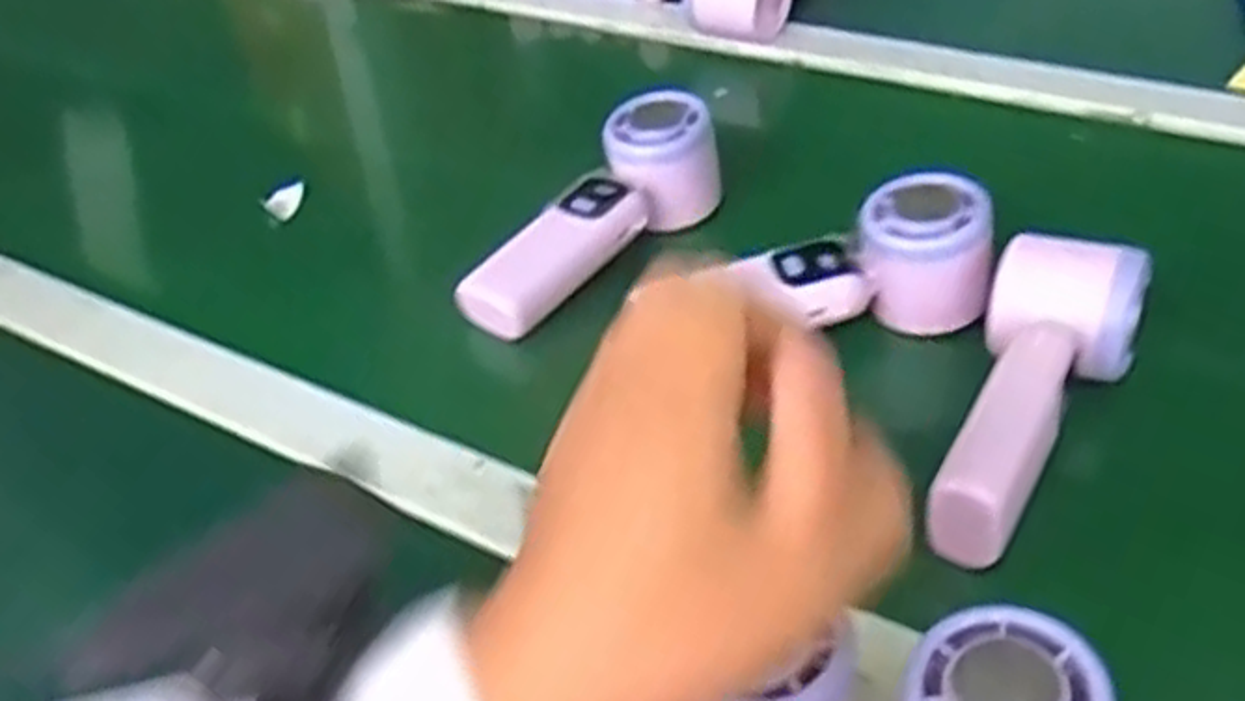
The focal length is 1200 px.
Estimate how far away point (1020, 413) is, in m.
0.444
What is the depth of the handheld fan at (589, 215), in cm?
63.2
